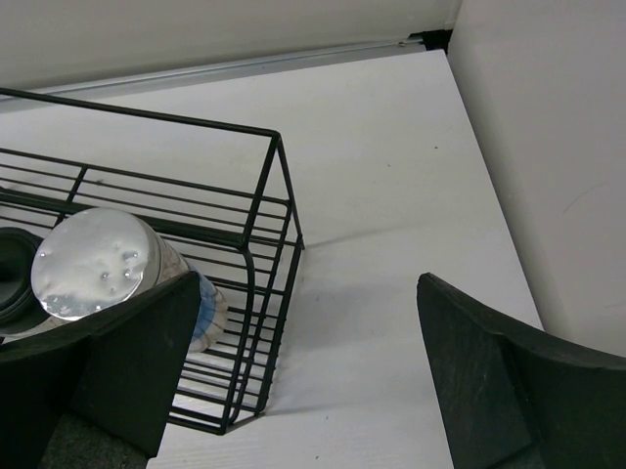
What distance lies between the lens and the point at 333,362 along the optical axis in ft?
1.421

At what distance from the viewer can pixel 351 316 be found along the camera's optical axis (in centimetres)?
45.0

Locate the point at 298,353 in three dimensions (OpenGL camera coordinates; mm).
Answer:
(-26, -139, -438)

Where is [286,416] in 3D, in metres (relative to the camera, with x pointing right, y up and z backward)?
(-0.039, -0.201, -0.415)

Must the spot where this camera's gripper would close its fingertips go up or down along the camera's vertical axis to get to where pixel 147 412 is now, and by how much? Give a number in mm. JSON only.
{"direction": "down", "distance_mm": 32}

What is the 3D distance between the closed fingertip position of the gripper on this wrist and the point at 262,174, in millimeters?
112

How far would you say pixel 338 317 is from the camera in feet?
1.478

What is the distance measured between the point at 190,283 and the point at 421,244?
0.379 m

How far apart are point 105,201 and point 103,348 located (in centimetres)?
49.6

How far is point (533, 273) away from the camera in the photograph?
0.461 m

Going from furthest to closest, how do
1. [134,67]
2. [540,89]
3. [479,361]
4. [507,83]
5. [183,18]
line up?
[134,67] > [183,18] > [507,83] > [540,89] > [479,361]

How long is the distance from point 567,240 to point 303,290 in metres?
0.292

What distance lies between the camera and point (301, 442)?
1.332 ft

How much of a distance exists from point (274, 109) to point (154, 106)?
0.180 metres

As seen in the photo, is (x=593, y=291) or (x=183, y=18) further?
(x=183, y=18)

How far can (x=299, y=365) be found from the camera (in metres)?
0.433

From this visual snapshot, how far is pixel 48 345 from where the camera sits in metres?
0.077

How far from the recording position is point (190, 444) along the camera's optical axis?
409 mm

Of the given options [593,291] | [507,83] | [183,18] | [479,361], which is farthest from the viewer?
[183,18]

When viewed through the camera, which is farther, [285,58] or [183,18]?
[285,58]

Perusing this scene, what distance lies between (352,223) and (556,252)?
232 millimetres

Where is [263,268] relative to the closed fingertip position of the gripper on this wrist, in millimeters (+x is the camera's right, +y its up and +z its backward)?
(-66, -26, -323)

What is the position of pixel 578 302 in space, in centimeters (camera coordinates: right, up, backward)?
(26.6, -7.3, -39.3)

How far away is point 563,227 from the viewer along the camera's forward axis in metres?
0.398

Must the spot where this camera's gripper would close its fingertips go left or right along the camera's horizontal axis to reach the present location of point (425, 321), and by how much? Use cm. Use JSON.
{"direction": "right", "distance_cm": 4.3}

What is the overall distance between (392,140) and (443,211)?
0.123 meters

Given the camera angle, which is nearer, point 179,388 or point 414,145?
point 179,388
